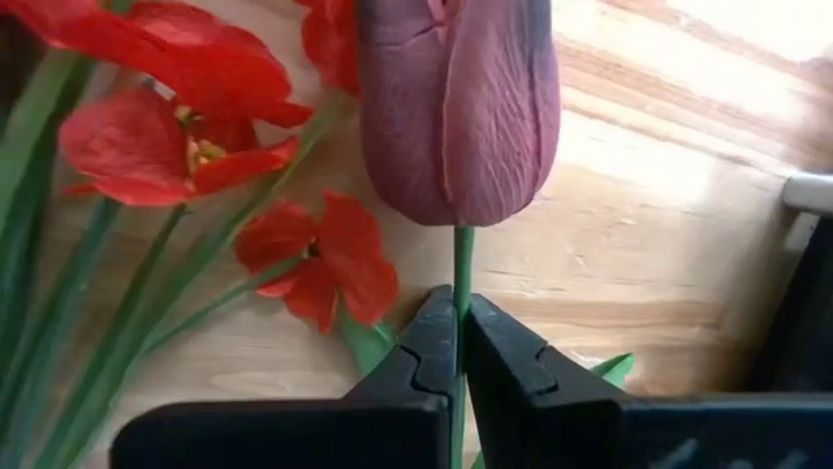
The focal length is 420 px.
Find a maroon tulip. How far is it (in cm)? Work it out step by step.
Position in the image: (461, 103)
Edge pixels: (362, 112), (559, 112)
Apparent size = 559 − 362 = 197 px
True size ≈ 3.8 cm
Distance = focal length × true size ÷ apparent size = 420 × 3.8 ÷ 197 = 8.1 cm
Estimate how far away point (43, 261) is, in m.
0.080
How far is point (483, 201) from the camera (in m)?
0.083
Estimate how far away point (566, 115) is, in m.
0.107
